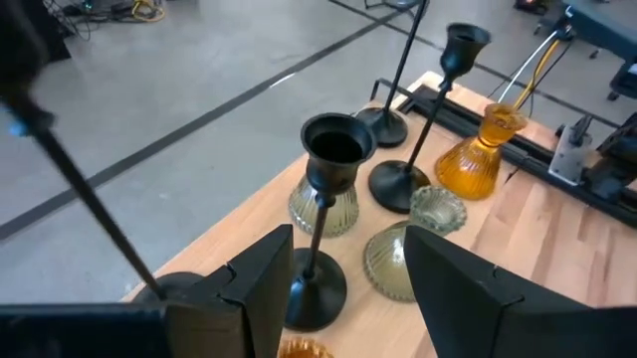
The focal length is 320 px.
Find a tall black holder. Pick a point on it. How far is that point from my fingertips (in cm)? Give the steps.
Where the fingertips would meet: pixel (351, 238), depth: about 11.0 cm
Tall black holder: pixel (396, 178), depth: about 34.1 cm
Ahead = object depth - fingertip depth = 34.1 - 11.0 = 23.1 cm
Right of the fingertips: about 6.9 cm
Down from the fingertips: about -2.3 cm
Distance = sqrt(ahead^2 + right^2 + down^2) = sqrt(23.1^2 + 6.9^2 + (-2.3)^2) = 24.2 cm
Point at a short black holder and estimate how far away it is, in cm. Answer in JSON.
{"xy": [336, 137], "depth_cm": 15.0}
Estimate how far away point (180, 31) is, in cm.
229.8
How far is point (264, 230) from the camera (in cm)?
29.2
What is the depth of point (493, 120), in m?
0.30
